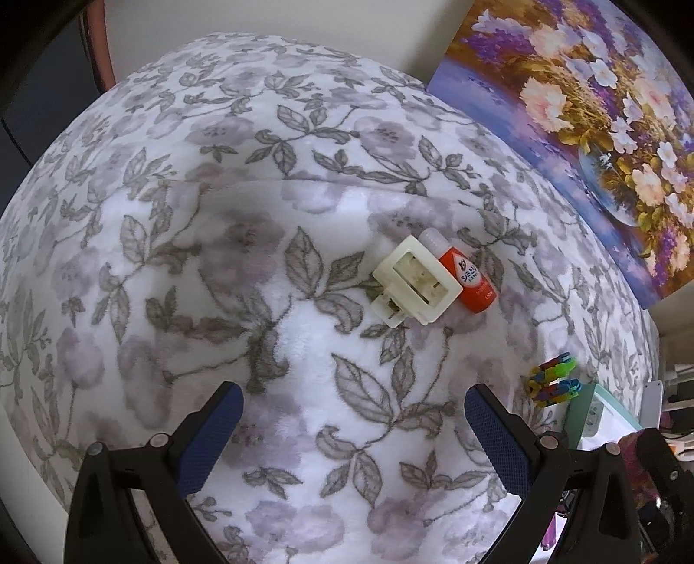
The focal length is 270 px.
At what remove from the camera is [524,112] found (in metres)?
0.230

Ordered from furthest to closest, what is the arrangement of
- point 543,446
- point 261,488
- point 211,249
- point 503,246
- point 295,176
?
1. point 503,246
2. point 295,176
3. point 211,249
4. point 261,488
5. point 543,446

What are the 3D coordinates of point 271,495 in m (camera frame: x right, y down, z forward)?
(-0.051, 0.121, 0.133)

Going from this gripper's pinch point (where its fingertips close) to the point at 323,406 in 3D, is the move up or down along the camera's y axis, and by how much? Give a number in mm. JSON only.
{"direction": "down", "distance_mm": 28}

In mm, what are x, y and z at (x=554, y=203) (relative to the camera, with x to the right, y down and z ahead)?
(281, -140, 269)

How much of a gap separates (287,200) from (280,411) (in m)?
0.146

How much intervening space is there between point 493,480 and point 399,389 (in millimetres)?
123

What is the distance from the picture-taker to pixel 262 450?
5.52 inches

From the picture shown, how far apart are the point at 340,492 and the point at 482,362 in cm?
14.0

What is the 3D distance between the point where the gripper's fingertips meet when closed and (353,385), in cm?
3.6

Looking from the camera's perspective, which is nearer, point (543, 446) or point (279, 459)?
point (543, 446)

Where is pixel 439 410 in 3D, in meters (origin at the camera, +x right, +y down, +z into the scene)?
(0.061, 0.074, 0.169)

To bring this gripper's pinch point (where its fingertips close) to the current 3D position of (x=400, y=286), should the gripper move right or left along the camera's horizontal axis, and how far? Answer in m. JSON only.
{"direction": "right", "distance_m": 0.030}

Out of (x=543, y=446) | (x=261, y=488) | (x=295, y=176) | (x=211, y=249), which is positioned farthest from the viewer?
(x=295, y=176)

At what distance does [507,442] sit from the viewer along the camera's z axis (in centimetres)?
6.9

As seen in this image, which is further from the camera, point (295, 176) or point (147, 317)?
point (295, 176)

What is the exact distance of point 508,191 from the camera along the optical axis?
0.247 metres

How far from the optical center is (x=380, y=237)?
7.63 inches

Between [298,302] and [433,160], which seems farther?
[433,160]

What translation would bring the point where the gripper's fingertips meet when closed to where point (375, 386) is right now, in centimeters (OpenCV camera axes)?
(1.6, 1.8, 3.5)

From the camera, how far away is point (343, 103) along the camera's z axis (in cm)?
23.4

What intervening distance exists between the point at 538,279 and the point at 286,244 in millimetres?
240

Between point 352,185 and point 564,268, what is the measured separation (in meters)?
0.244

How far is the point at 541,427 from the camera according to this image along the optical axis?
0.182 meters

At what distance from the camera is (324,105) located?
0.228 meters

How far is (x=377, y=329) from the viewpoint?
17.5 centimetres

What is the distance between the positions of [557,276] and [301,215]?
269 mm
